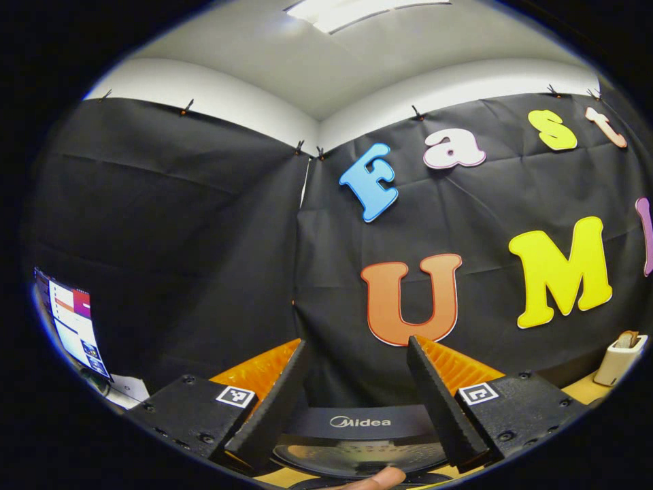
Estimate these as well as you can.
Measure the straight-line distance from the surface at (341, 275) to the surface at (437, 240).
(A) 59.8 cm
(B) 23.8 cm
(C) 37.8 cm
C
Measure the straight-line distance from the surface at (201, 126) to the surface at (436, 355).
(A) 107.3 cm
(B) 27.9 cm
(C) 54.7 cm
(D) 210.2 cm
A
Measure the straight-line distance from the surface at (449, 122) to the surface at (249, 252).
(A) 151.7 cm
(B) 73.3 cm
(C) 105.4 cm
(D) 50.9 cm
C
